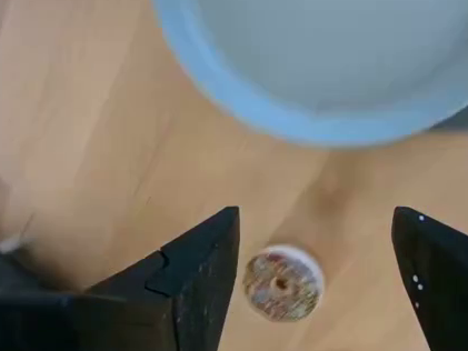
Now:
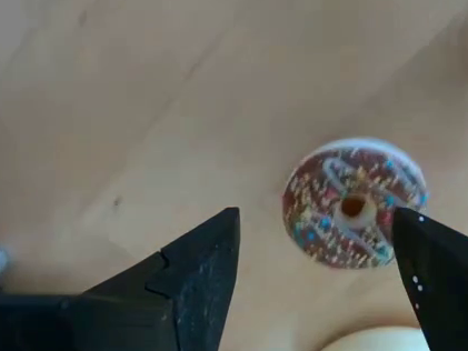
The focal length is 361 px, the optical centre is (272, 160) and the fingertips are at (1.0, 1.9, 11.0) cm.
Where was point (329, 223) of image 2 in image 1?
[266, 292]
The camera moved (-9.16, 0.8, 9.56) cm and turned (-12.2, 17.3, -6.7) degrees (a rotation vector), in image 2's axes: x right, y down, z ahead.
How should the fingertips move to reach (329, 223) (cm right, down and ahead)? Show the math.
Same point in image 1: (266, 292)
Lens distortion: small
Corrected for the turn = (266, 292) rotated by (12.2, -17.3, 6.7) degrees = (145, 207)
Parallax in x = 145 − 329 = -184 px
Pixels from centre = 145 − 272 = -127 px
Depth = (focal length × move right − pixels from centre × move ahead) / parallax = (361 × (-9.16) − (-127) × 9.56) / (-184) = (-3306.76 − (-1214.12)) / (-184) = -2092.64 / (-184) = 11.4 cm
Right of the camera = (x − centre x) × depth / focal length = (329 − 272) × 11.4 / 361 = 1.8 cm
Down from the camera = (y − centre y) × depth / focal length = (223 − 160) × 11.4 / 361 = 2.0 cm
Offset = (right, down, depth) − fingertips = (1.8, 2.0, 11.4) − (1.0, 1.9, 11.0) = (0.8, 0.1, 0.4) cm
Between the fingers? yes
